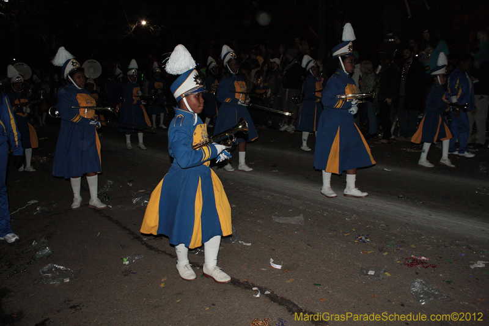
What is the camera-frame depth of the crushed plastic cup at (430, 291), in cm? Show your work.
Edge pixels: (415, 279), (448, 299)
Real size parallel to the image plane ≈ 34.8 cm
Size in pixels = √((448 - 415)² + (299 - 279)²) = 39 px
Focal length ≈ 370 px
Depth = focal length × real size / size in pixels = 370 × 34.8 / 39 = 330.2 cm
